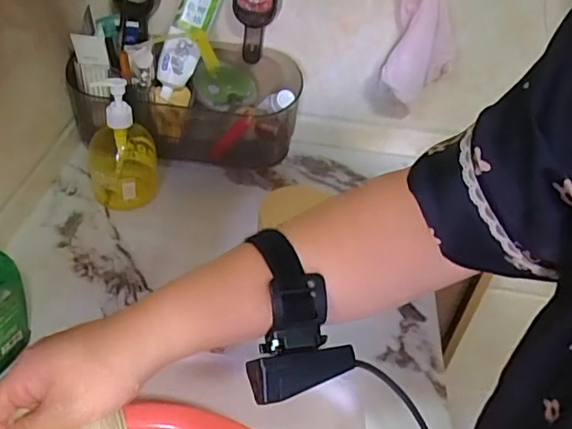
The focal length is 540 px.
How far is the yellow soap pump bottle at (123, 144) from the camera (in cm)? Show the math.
Endpoints: (116, 77), (127, 210)
True size ~ 17.1 cm
Size in pixels = sqrt((127 - 116)**2 + (210 - 77)**2) = 133 px
Distance = focal length * true size / size in pixels = 540 * 17.1 / 133 = 69.4 cm
